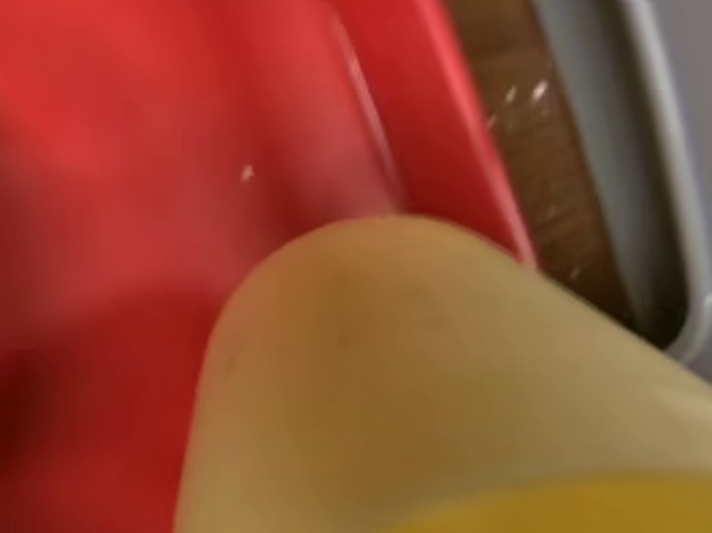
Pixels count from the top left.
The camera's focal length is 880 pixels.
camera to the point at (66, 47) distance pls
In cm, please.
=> That's 16 centimeters.
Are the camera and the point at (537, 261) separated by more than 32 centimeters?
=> No.
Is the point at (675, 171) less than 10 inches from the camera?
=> Yes.
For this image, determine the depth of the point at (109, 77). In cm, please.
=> It's roughly 16 centimeters from the lens.
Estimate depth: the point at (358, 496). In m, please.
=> 0.07 meters or so.
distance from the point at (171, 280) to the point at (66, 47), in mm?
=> 47 millimeters
